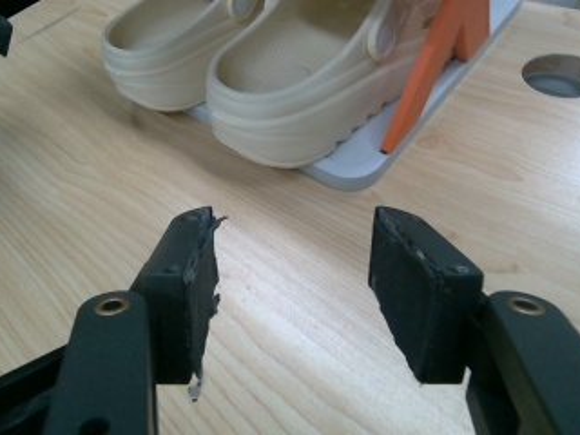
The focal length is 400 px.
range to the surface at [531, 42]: 314 millimetres.
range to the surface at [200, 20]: 263 millimetres.
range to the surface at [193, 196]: 261 millimetres.
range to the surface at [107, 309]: 67 millimetres.
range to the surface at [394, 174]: 254 millimetres.
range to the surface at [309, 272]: 220 millimetres.
